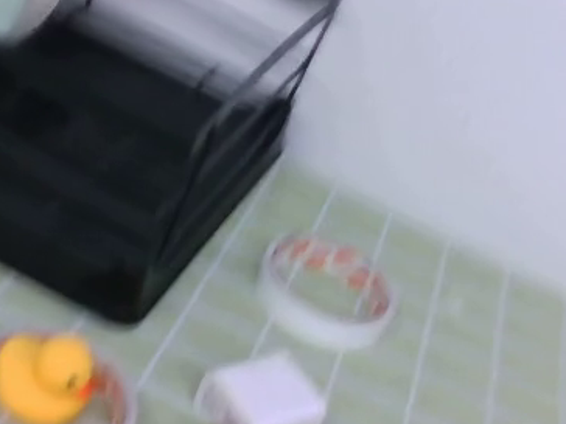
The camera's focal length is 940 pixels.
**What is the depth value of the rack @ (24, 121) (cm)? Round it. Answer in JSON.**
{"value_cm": 57}

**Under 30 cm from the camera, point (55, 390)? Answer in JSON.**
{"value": false}

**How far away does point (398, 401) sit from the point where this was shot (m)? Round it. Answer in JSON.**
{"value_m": 0.53}

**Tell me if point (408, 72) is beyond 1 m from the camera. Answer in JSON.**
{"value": false}

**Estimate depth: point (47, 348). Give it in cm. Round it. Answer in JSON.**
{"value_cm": 41}

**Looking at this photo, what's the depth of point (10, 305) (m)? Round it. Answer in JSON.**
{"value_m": 0.47}

